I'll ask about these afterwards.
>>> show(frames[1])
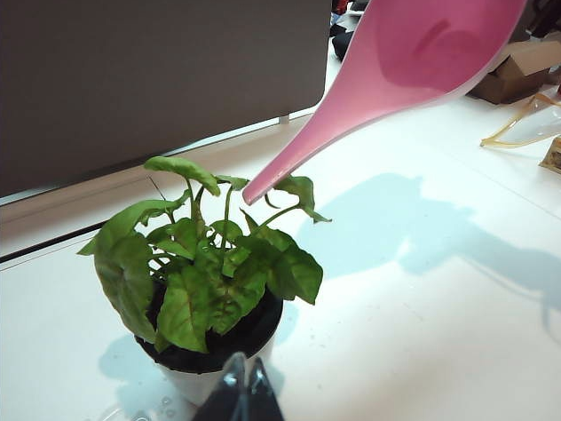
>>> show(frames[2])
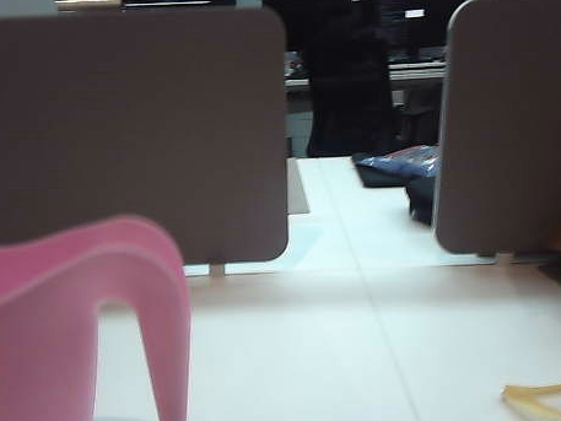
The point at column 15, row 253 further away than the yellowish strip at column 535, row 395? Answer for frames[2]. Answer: Nope
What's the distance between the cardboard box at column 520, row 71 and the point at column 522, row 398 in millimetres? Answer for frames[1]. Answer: ~742 millimetres
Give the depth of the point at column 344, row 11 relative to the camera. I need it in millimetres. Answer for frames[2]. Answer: ~2972 millimetres
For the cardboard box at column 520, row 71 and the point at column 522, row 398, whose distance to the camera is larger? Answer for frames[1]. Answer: The cardboard box at column 520, row 71
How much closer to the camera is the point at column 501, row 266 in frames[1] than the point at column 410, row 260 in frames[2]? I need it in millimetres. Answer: 248 millimetres
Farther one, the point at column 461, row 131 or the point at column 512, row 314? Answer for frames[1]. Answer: The point at column 461, row 131
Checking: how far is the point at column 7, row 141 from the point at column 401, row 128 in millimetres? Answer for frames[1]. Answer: ~730 millimetres
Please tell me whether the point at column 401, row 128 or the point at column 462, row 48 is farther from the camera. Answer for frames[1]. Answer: The point at column 401, row 128
